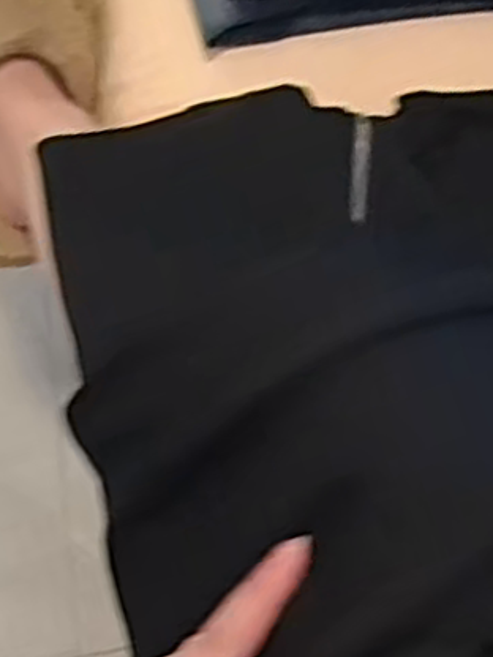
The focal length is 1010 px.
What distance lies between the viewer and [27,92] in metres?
0.704

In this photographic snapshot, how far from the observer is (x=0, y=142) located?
70.4 cm

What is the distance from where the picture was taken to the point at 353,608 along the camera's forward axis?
35.5cm

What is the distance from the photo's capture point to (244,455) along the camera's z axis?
1.349 ft

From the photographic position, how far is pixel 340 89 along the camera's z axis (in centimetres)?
63.3

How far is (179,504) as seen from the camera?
43.0 cm

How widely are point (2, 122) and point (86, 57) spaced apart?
7.7cm

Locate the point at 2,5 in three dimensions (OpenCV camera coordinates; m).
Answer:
(-0.164, -0.219, 0.684)

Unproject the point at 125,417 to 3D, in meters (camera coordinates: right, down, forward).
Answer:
(-0.052, 0.039, 0.451)

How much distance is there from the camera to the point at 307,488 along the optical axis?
0.390 metres

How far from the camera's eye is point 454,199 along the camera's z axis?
49.6 centimetres

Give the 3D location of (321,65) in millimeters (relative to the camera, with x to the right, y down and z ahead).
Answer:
(49, -170, 643)

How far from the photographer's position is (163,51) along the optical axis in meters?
0.694
